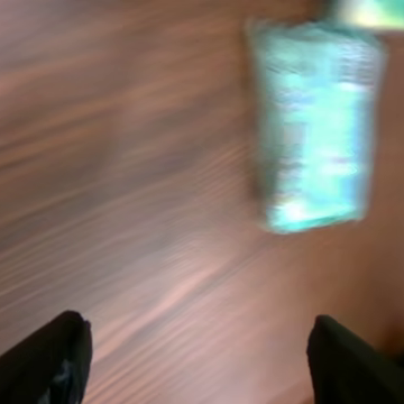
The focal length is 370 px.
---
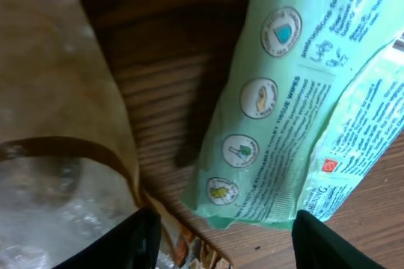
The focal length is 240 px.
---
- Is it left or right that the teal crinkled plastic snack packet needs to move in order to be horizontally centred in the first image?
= left
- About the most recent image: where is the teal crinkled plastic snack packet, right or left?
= right
